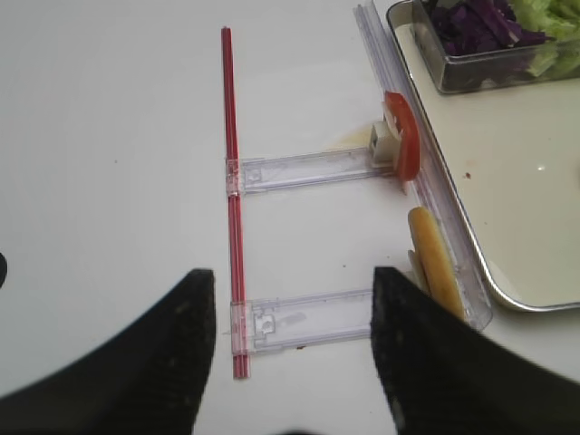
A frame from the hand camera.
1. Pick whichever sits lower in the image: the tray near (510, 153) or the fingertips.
The fingertips are lower in the image.
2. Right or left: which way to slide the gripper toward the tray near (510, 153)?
The answer is right.
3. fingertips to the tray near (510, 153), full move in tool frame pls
Shift 20.1cm to the right, 4.2cm down and 28.7cm forward.
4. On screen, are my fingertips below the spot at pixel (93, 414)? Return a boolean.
False.
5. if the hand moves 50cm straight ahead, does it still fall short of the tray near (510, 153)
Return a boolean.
false
